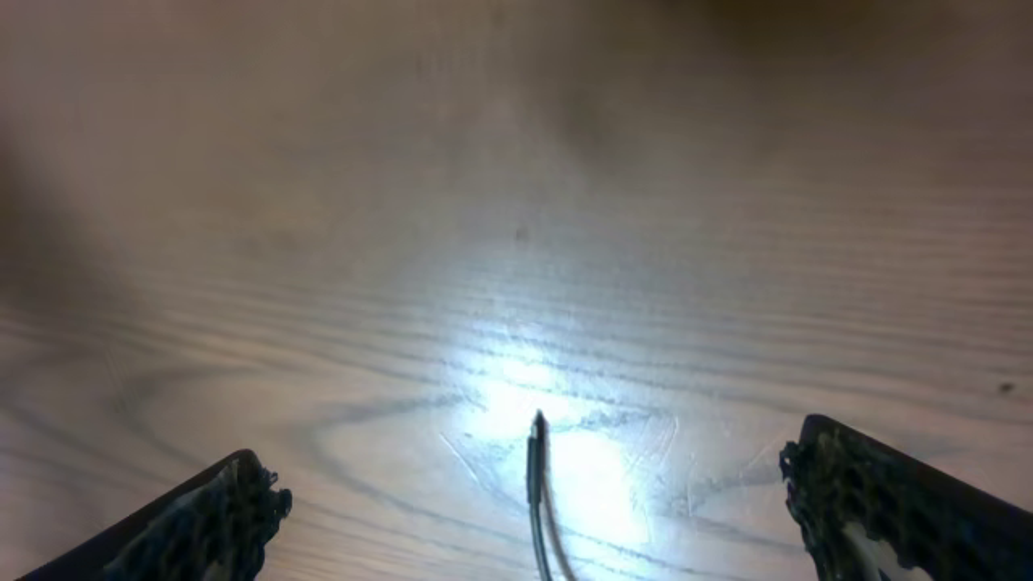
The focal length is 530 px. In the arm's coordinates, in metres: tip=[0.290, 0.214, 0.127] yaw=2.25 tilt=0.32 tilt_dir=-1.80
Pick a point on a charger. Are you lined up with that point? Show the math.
Charger: pixel (536, 443)
Where the gripper would land: (577, 315)
Error right in the image ≈ -0.017 m
Error up in the image ≈ -0.063 m
Image right, in the arm's axes = (cos(yaw), sin(yaw)) = (cos(2.25), sin(2.25)) = (-0.628, 0.778)
Image up, in the arm's axes = (-sin(yaw), cos(yaw)) = (-0.778, -0.628)
Move = error right × image right + error up × image up = -0.017 × (-0.628, 0.778) + (-0.063) × (-0.778, -0.628) = (0.060, 0.026) m
Goal = tip + move = (0.290, 0.214) + (0.060, 0.026) = (0.350, 0.240) m
Distance to move = √(0.060² + 0.026²) = 0.065 m
Lined up (within 0.02 m)? 0.065 ≥ 0.02, so no
